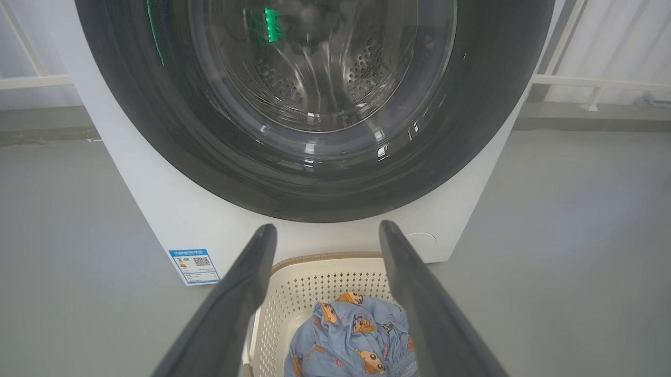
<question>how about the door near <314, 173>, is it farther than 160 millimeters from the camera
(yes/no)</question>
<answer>Yes</answer>
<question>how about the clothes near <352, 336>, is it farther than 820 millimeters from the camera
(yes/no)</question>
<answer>No</answer>
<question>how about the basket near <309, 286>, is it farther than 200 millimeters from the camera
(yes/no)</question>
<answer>Yes</answer>
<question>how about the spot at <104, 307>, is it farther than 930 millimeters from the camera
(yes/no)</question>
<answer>No</answer>
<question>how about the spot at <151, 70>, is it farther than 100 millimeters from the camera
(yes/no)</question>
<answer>Yes</answer>
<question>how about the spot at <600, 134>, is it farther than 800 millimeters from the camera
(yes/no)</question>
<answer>Yes</answer>
